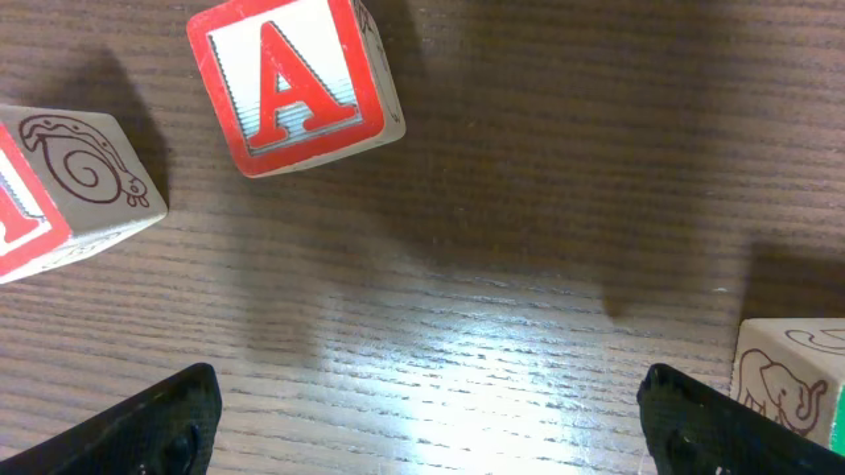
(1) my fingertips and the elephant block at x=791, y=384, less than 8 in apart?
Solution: yep
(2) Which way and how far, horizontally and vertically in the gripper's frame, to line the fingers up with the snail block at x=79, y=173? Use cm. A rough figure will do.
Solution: left: 8 cm, then up: 4 cm
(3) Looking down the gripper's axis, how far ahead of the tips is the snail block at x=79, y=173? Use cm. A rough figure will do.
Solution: 2 cm
